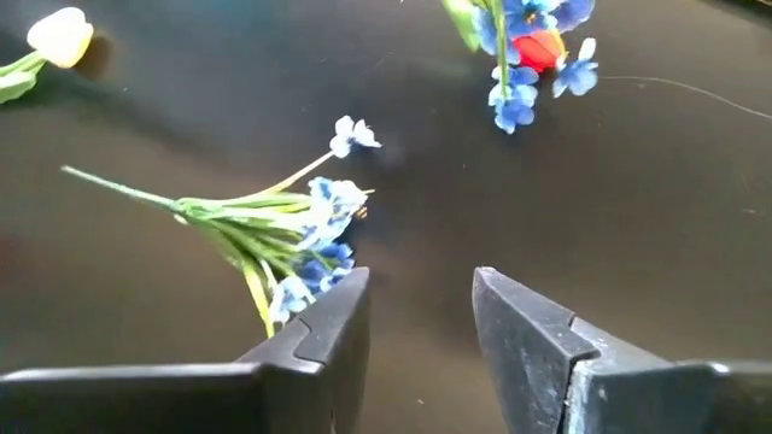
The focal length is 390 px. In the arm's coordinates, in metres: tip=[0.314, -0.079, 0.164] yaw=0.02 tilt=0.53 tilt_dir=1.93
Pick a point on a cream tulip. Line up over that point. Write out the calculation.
Cream tulip: at (60, 34)
Going straight down, the gripper lands at: (454, 278)
Offset right in the image: about -0.326 m
Offset up in the image: about 0.202 m
Image right, in the arm's axes = (cos(yaw), sin(yaw)) = (cos(0.02), sin(0.02)) = (1.000, 0.020)
Image up, in the arm's axes = (-sin(yaw), cos(yaw)) = (-0.020, 1.000)
Move = offset right * image right + offset up * image up = -0.326 * (1.000, 0.020) + 0.202 * (-0.020, 1.000) = (-0.330, 0.195) m
Target = tip + move = (0.314, -0.079) + (-0.330, 0.195) = (-0.016, 0.116) m
Distance to move = sqrt((-0.330)^2 + 0.195^2) = 0.383 m
Lined up already (within 0.02 m)? 0.383 >= 0.02, so no
